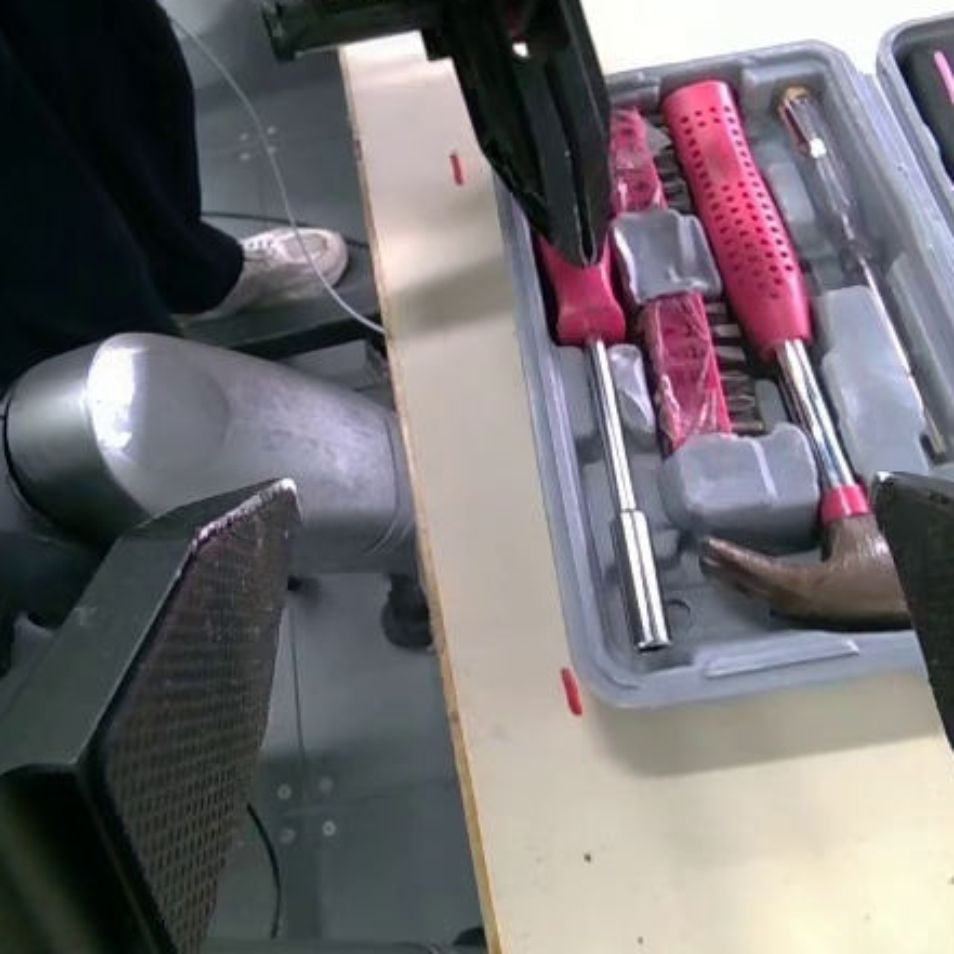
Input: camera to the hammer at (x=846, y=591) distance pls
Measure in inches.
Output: 7.6
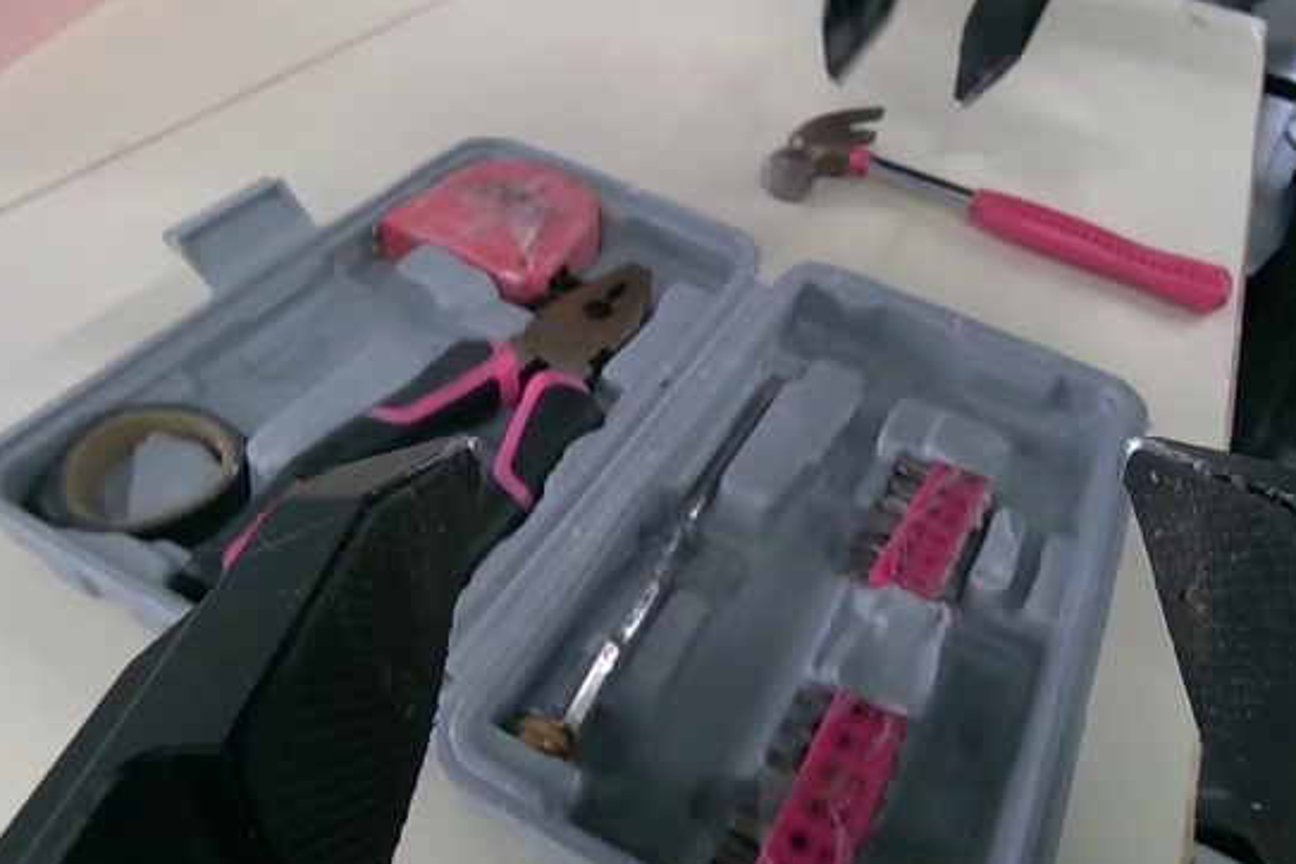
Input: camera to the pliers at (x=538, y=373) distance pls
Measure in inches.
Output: 10.2
